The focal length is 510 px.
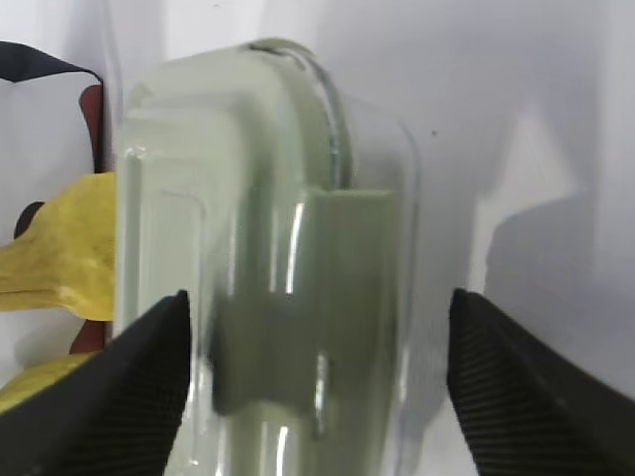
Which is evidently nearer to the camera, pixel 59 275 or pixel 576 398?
pixel 576 398

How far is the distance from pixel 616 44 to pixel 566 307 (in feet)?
0.186

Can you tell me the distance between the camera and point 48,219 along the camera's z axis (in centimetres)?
24.5

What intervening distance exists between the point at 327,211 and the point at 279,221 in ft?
0.036

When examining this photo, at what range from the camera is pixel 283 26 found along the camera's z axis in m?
0.192

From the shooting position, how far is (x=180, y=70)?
139 mm

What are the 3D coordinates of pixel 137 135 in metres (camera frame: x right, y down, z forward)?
(-0.054, -0.031, 0.153)

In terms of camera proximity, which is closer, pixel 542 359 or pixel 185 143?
pixel 542 359

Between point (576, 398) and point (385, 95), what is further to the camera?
point (385, 95)

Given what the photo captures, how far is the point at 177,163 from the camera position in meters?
0.134

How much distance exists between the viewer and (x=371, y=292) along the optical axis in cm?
11.3

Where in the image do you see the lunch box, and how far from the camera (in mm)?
[257,247], 111 mm

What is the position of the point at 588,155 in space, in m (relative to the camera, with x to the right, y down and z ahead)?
(0.058, -0.018, 0.109)

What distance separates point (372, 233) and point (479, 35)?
0.199 ft

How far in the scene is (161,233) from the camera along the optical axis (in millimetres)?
145

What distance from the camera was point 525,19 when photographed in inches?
4.64

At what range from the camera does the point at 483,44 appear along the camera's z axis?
12.6 cm

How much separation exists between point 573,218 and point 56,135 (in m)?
0.316
